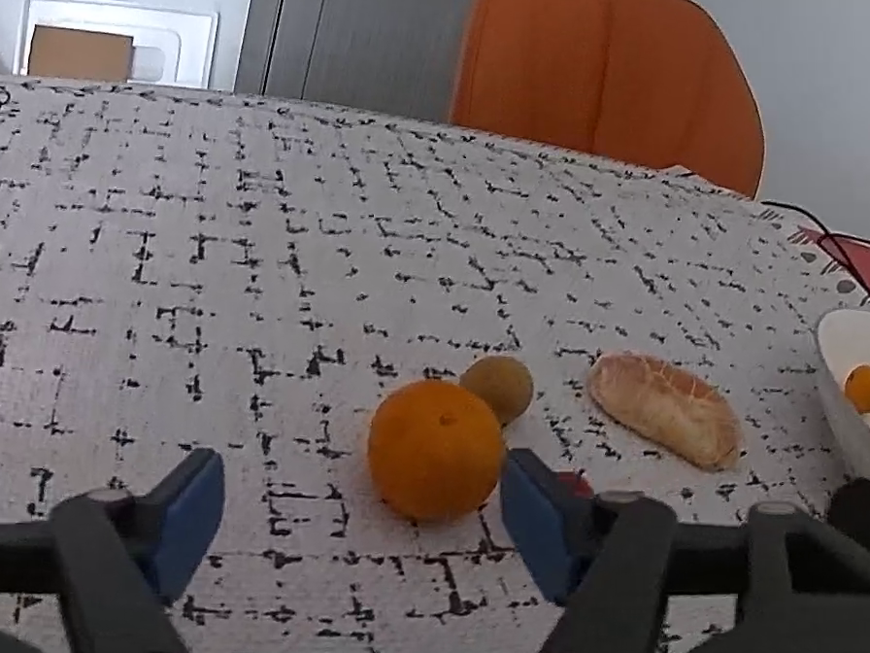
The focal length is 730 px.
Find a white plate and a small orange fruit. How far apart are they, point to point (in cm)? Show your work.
White plate: pixel (850, 337), depth ≈ 33.4 cm
Small orange fruit: pixel (434, 442), depth ≈ 19.8 cm
Difference across the image ≈ 24.8 cm
Depth difference = 33.4 - 19.8 = 13.6 cm
Straight-line distance = sqrt(difference across the image^2 + depth difference^2) = sqrt(24.8^2 + 13.6^2) = 28.3 cm
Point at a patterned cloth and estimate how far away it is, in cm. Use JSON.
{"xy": [41, 289], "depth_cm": 25.3}
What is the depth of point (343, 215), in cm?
36.5
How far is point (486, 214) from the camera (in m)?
0.411
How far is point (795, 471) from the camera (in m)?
0.270
